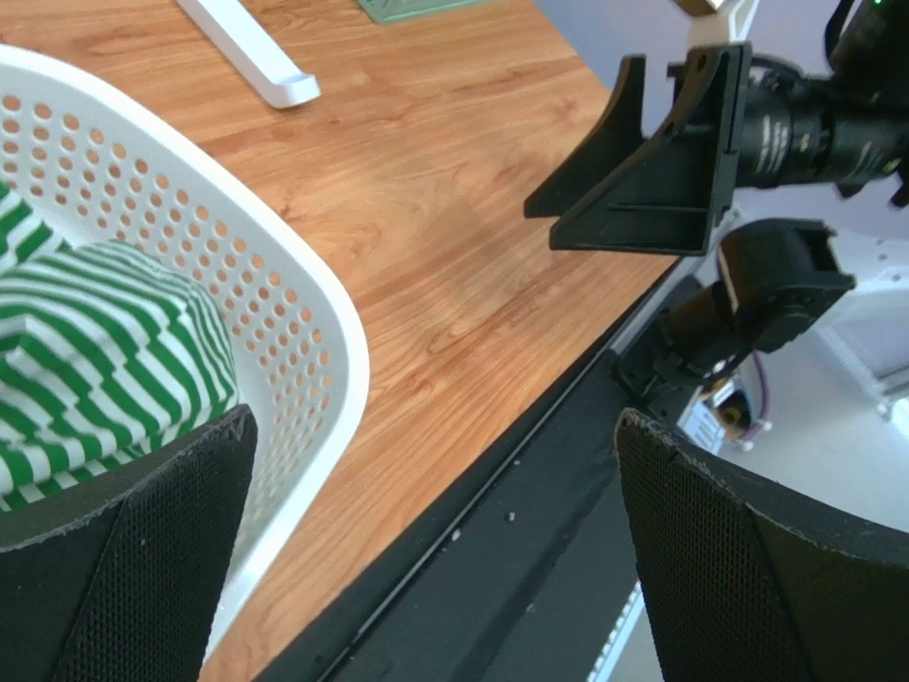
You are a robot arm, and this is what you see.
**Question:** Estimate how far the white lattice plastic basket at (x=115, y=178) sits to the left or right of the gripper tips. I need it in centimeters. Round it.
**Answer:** With respect to the gripper tips, the lateral displacement of the white lattice plastic basket at (x=115, y=178) is 16 centimeters to the left.

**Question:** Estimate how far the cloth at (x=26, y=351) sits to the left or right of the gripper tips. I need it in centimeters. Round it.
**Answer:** With respect to the gripper tips, the lateral displacement of the cloth at (x=26, y=351) is 12 centimeters to the left.

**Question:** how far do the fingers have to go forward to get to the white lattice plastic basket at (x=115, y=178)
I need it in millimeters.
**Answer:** The gripper's remaining advance to be level with the white lattice plastic basket at (x=115, y=178) is 172 millimeters.

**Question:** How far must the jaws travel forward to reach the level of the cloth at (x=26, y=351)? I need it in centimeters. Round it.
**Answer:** In the pointing direction, the distance still to close between the jaws and the cloth at (x=26, y=351) is 3 centimeters.

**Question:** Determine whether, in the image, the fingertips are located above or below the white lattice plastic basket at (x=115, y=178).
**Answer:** In the image, the fingertips are below the white lattice plastic basket at (x=115, y=178).

